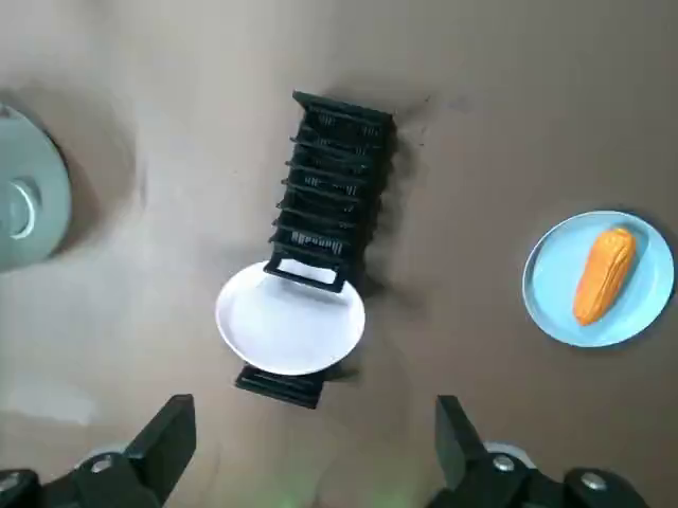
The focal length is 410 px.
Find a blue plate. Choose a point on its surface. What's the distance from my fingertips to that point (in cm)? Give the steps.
Where the fingertips would meet: at (317, 399), depth: about 15.6 cm
Blue plate: at (554, 267), depth: about 55.0 cm
Ahead = object depth - fingertip depth = 55.0 - 15.6 = 39.4 cm
Right of the fingertips: about 29.7 cm
Down from the fingertips: about -3.9 cm
Straight-line distance = sqrt(ahead^2 + right^2 + down^2) = sqrt(39.4^2 + 29.7^2 + (-3.9)^2) = 49.5 cm
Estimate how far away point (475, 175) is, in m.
0.540
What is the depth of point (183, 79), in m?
0.563
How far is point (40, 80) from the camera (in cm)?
58.9
